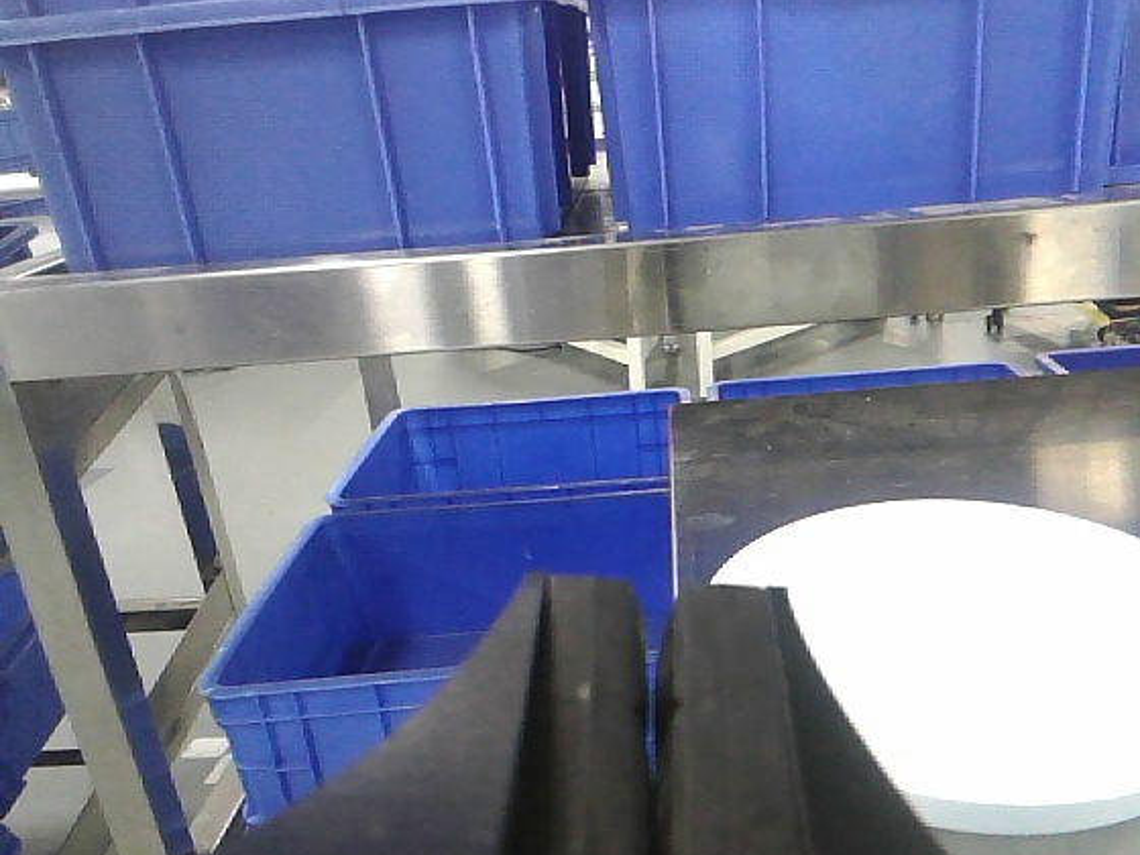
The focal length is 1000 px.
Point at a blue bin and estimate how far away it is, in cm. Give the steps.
Location: (758, 100)
Endpoints: (603, 108), (1114, 108)
Size in pixels = 1114 − 603 = 511 px
Real size ≈ 32.2 cm
Depth = focal length × real size / size in pixels = 1000 × 32.2 / 511 = 63.0 cm
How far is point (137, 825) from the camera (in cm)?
79.8
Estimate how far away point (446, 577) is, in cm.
117.5
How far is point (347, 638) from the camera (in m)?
1.148
